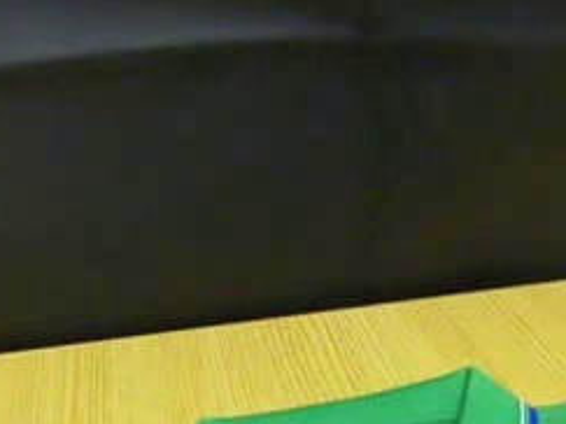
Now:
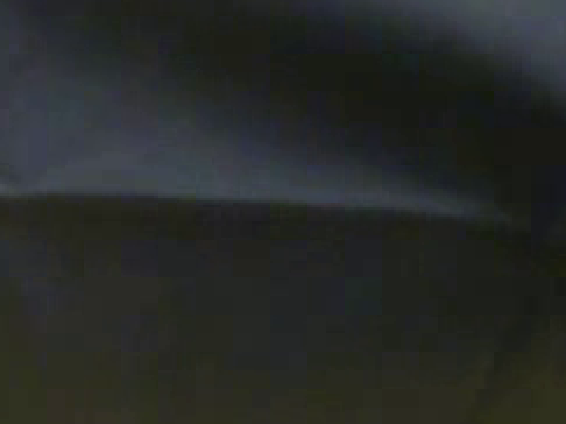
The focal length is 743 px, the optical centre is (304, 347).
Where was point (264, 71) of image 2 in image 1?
out of view
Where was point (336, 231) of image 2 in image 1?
[162, 73]
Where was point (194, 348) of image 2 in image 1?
[60, 208]
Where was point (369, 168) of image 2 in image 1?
[177, 10]
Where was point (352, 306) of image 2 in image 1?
[200, 144]
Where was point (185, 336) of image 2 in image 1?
[48, 197]
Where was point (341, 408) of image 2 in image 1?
[221, 256]
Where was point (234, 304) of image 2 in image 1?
[85, 157]
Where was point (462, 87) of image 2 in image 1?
out of view
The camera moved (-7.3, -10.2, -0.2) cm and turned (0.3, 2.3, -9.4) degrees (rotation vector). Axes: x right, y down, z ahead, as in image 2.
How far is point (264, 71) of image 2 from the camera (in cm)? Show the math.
In image 1: out of view, so can't triangulate
Estimated depth ≈ 29.1 cm
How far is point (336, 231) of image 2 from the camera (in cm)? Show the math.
In image 1: (162, 73)
Lens distortion: too large to triangulate
Estimated depth ≈ 34.2 cm
